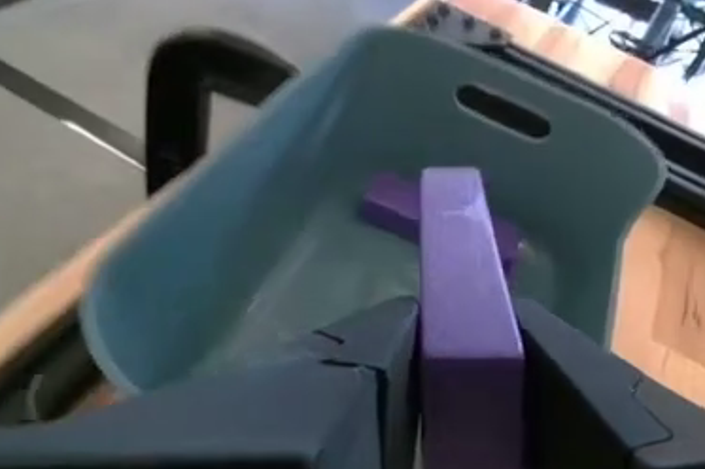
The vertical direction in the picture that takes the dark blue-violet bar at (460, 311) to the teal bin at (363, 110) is up.
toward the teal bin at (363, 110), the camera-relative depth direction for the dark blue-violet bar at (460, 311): farther
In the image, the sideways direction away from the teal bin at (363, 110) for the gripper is right.
